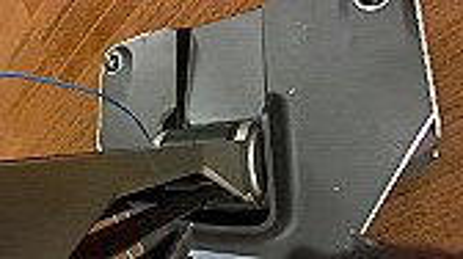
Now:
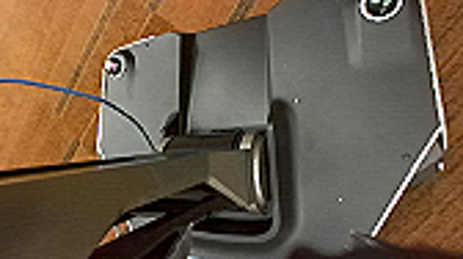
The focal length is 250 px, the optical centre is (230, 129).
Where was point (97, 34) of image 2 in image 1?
out of view
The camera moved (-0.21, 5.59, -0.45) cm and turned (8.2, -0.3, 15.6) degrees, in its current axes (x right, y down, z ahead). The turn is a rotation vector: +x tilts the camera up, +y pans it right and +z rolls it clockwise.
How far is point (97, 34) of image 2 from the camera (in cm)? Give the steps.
In image 1: out of view, so can't triangulate
Depth by eye: about 97.0 cm
